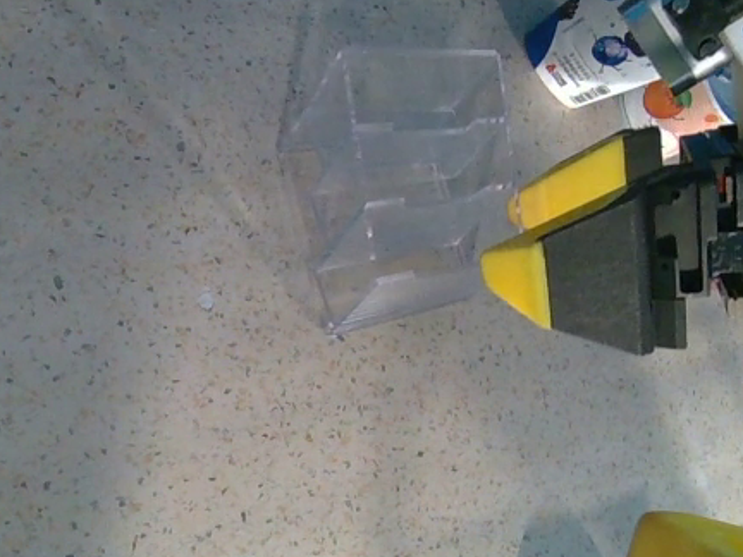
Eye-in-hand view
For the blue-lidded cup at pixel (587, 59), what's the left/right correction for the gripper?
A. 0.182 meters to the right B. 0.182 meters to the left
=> A.
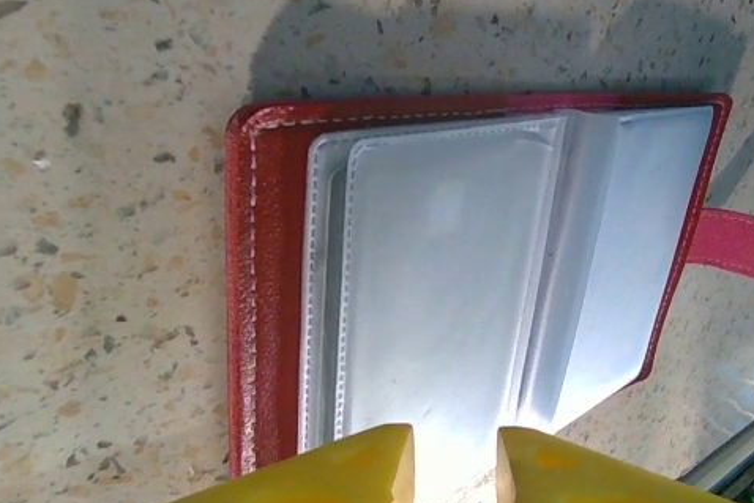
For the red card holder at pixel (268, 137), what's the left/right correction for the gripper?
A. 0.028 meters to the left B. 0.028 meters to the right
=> A.
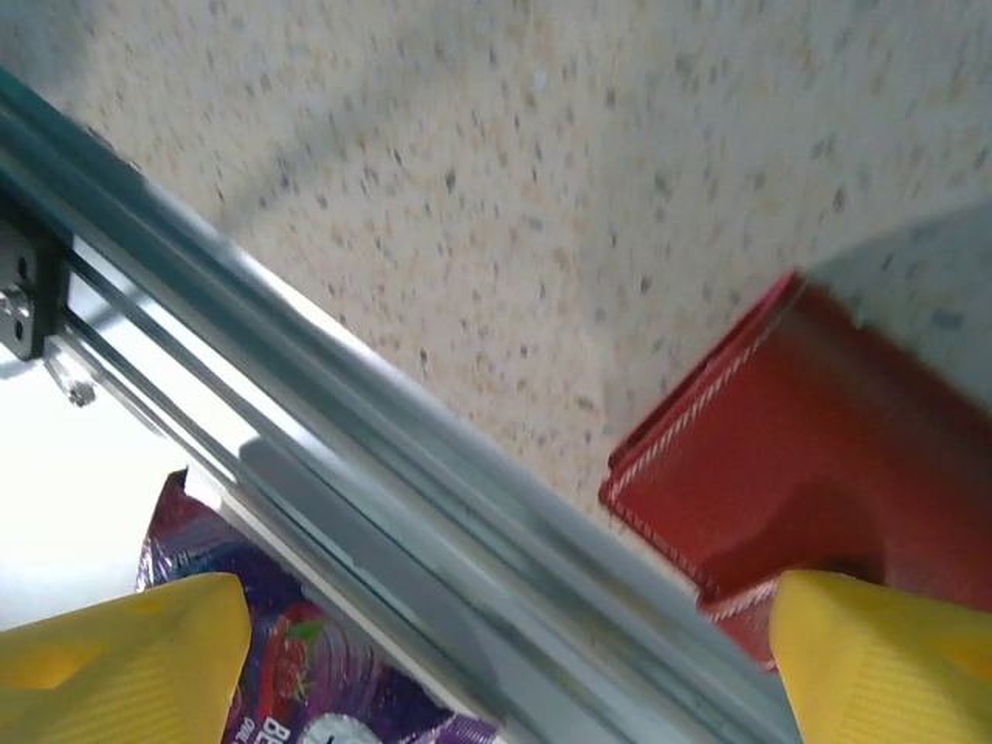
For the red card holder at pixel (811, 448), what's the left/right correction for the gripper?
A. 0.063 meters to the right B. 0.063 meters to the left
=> A.
